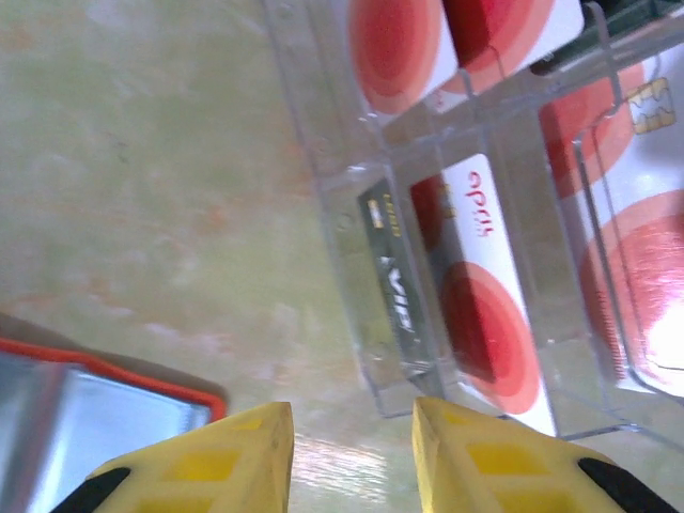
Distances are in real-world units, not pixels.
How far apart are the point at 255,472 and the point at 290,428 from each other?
0.027 metres

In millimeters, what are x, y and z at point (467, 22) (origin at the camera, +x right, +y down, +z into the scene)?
(37, -70, 124)

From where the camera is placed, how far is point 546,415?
0.397ft

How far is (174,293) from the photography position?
0.195 m

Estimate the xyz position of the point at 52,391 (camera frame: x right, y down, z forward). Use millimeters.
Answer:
(-135, 62, 191)

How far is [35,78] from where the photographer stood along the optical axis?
0.627ft

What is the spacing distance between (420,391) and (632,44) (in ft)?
0.508

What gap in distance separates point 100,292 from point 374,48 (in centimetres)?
16.3

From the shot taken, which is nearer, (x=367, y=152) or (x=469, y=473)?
(x=469, y=473)

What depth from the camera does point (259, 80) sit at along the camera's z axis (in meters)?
0.190

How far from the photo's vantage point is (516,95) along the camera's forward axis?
131 mm

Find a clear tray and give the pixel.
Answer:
(342, 224)

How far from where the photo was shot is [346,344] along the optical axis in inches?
7.72

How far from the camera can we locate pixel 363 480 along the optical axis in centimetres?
19.9

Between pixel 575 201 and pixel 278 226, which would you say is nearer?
pixel 575 201

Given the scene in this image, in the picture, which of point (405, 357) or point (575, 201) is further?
point (405, 357)

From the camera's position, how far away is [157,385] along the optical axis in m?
0.196

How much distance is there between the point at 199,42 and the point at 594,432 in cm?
26.0
